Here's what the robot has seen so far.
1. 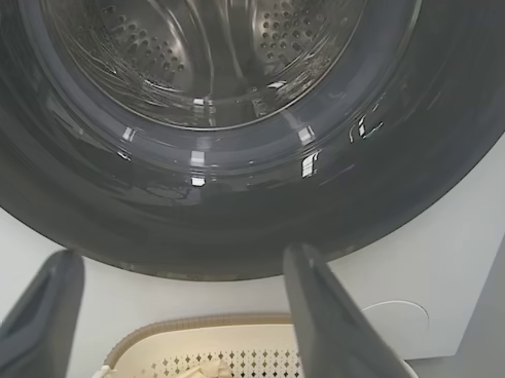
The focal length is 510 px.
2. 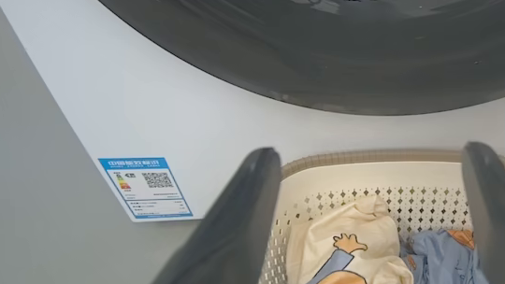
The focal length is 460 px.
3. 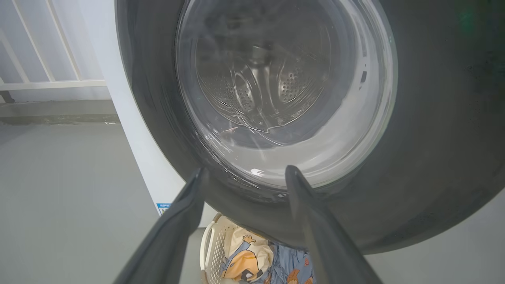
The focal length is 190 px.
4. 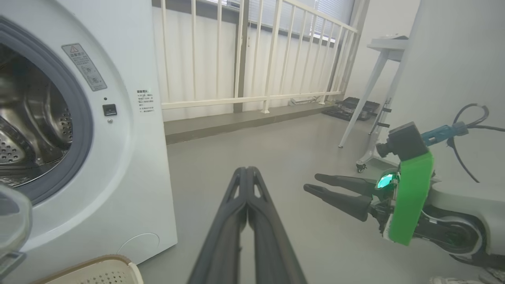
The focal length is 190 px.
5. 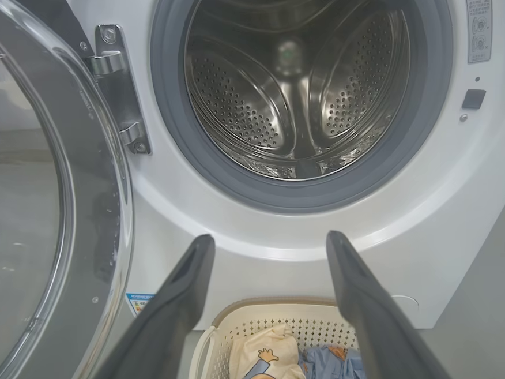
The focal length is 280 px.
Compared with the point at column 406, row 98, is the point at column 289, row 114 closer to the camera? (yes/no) no
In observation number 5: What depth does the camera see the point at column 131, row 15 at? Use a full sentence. The distance from the camera to the point at column 131, row 15 is 27.0 cm.
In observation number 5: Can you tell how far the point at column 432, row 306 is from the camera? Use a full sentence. Along the camera's viewing axis, the point at column 432, row 306 is 47.2 cm out.
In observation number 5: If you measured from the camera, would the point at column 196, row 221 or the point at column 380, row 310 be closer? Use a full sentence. Of the point at column 196, row 221 and the point at column 380, row 310, the camera is closer to the point at column 380, row 310.
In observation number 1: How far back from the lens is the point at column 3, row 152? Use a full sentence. Seen from the camera, the point at column 3, row 152 lies at a depth of 37.3 cm.
